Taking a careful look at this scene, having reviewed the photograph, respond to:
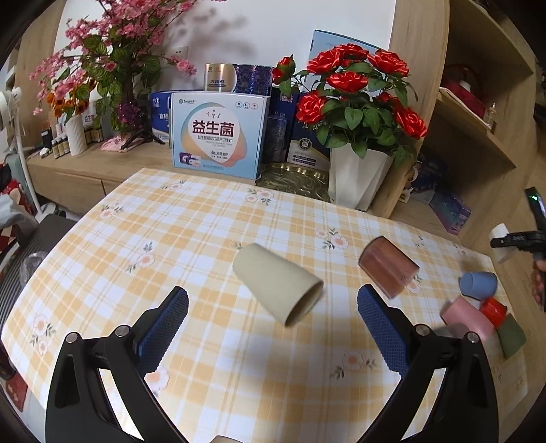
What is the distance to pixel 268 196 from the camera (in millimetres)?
479

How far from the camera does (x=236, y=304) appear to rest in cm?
26.0

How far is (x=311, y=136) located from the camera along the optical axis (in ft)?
2.157

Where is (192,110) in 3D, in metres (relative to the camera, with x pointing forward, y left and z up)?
(0.478, 0.214, 0.314)

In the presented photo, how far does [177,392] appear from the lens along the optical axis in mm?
154

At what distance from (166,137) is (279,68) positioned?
57.3 centimetres

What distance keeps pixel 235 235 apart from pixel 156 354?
11.69 inches

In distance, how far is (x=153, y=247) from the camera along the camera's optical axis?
12.04 inches

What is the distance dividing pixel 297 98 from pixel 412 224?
1.767 ft

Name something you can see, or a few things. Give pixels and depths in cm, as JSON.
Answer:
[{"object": "beige cup", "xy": [276, 283], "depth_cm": 22.4}, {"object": "brown translucent cup", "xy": [387, 266], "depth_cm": 28.5}]

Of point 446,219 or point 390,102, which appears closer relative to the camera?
point 390,102

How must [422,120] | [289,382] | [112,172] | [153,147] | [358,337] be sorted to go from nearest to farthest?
1. [289,382]
2. [358,337]
3. [422,120]
4. [112,172]
5. [153,147]

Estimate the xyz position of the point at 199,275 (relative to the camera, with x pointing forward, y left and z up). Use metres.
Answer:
(0.284, 0.103, -0.071)

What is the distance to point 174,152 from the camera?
0.566m

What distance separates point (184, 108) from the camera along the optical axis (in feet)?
1.560

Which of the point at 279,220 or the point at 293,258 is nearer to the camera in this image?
the point at 293,258

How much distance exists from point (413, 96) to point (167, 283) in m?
0.638

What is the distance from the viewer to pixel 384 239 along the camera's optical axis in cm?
31.8
